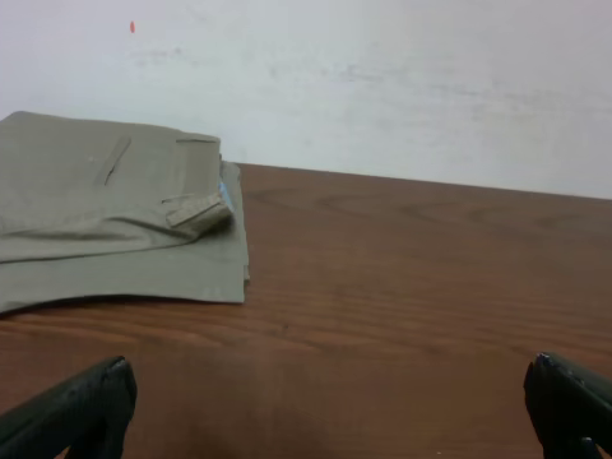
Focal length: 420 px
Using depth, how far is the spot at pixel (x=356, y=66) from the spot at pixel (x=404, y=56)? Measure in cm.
~6.4 centimetres
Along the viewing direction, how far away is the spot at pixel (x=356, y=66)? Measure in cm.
~53.6 centimetres
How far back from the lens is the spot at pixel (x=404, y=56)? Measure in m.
~0.530 metres
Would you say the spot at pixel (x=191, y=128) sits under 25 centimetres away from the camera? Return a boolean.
false
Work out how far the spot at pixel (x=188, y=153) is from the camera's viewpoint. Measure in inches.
~19.1 inches
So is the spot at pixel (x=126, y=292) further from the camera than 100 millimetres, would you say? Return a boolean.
true
